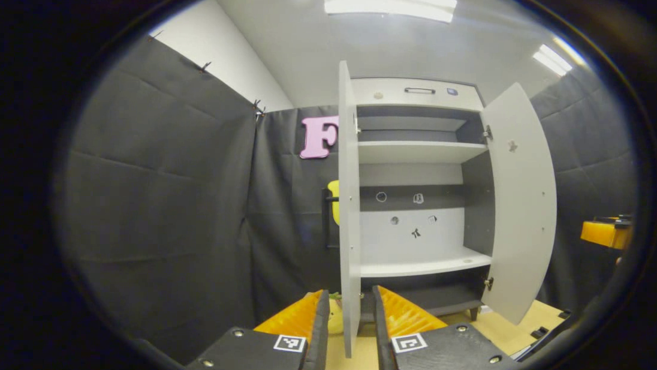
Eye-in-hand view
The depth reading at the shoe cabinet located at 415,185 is 0.81 m.
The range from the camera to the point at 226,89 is 1.07 m.
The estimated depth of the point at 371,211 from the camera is 0.82 m.
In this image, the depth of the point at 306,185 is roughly 1.12 m.
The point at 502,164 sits 0.44 m from the camera.
